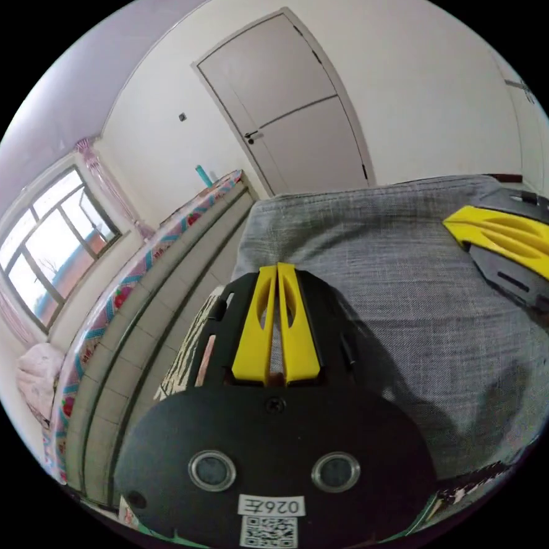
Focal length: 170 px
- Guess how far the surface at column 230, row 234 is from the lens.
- 210.3 centimeters
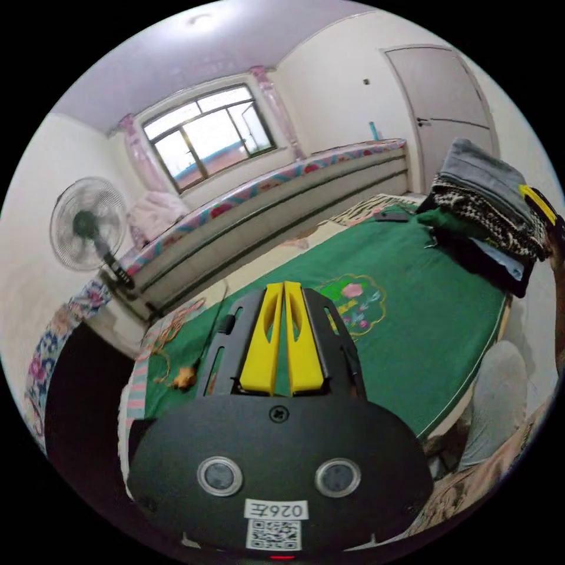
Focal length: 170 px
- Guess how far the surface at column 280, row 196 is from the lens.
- 143.0 centimeters
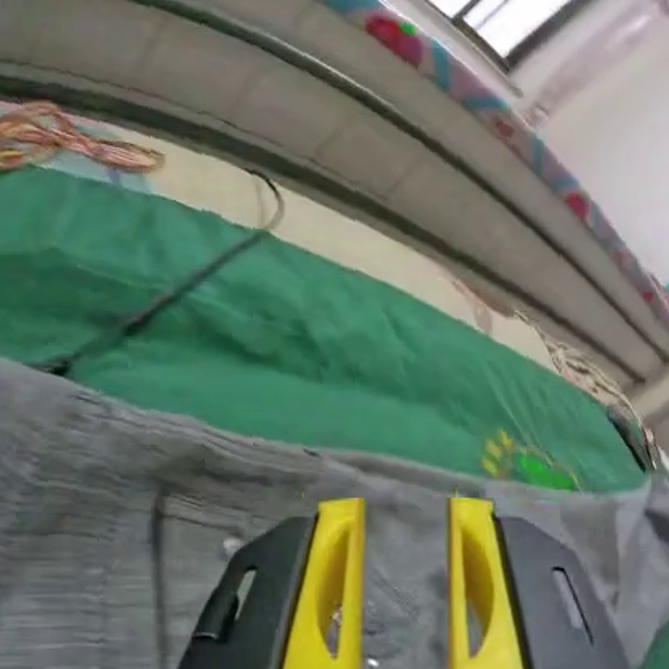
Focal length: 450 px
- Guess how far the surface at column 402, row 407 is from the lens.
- 56.5 centimeters
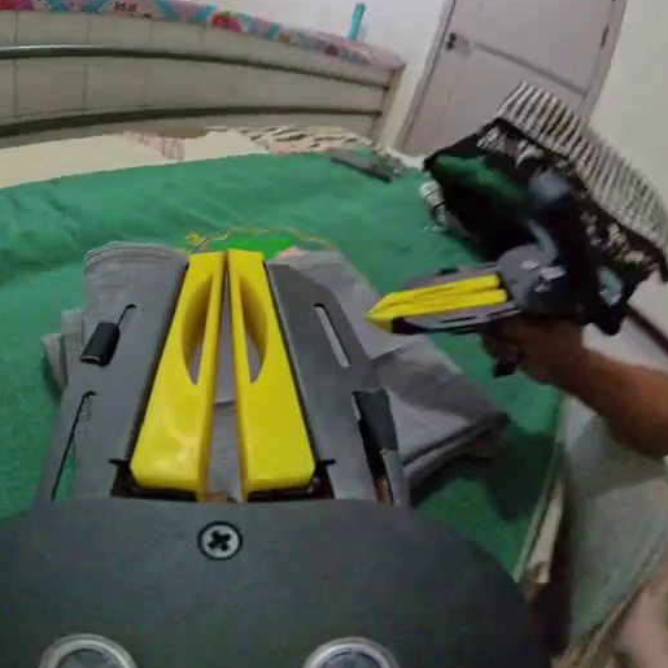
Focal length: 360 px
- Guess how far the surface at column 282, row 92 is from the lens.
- 183.5 centimeters
